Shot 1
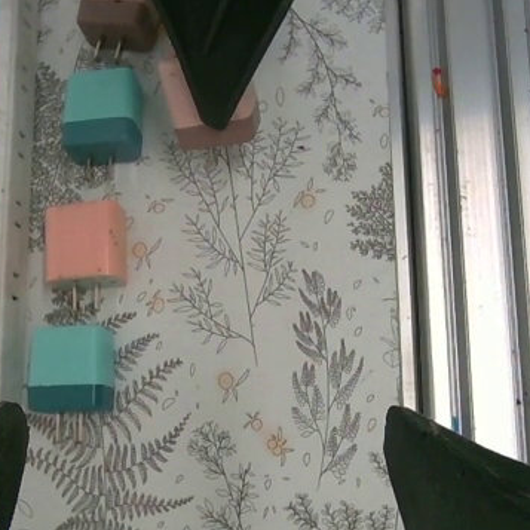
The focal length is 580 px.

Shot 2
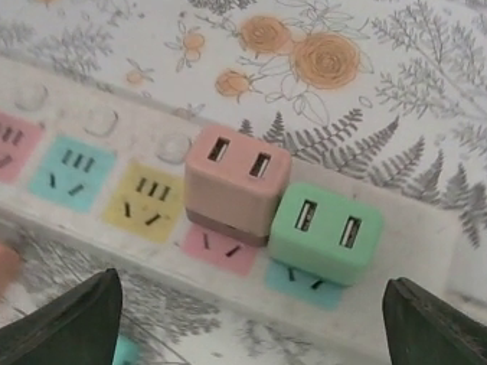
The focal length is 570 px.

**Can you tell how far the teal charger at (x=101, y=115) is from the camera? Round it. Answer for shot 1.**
32 cm

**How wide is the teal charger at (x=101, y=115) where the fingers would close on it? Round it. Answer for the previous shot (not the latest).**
4 cm

